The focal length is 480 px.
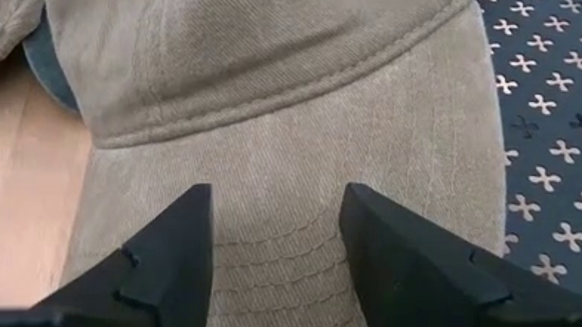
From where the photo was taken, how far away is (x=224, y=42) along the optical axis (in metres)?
0.126

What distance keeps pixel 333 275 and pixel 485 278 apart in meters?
0.047

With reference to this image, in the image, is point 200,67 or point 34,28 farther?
point 34,28

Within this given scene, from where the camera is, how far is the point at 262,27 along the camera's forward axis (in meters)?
0.128

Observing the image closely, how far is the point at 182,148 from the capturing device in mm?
127

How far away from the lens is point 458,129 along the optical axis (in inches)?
5.17

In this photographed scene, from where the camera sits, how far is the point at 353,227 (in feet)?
0.328

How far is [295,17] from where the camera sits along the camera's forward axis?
130 millimetres

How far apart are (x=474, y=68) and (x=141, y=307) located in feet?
0.384

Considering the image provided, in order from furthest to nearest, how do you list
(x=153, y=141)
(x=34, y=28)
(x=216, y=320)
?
(x=34, y=28) → (x=153, y=141) → (x=216, y=320)

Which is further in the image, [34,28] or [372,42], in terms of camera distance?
[34,28]

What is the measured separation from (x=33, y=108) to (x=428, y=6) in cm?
28.6

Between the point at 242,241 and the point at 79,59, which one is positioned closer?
the point at 242,241

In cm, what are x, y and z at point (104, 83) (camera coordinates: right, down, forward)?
(-5.6, -2.4, 13.6)

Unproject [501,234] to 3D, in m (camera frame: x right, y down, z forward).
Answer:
(0.049, 0.017, 0.123)

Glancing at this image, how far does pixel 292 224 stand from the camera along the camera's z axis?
0.116 m

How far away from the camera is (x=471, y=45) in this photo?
144mm

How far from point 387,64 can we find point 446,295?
0.083 m

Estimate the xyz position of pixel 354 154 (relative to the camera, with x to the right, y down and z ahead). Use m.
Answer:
(0.016, -0.003, 0.125)

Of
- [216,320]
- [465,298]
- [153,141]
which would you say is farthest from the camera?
[153,141]

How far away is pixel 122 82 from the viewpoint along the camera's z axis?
5.14 inches

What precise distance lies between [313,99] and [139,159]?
1.99 inches

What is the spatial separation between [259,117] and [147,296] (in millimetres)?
75
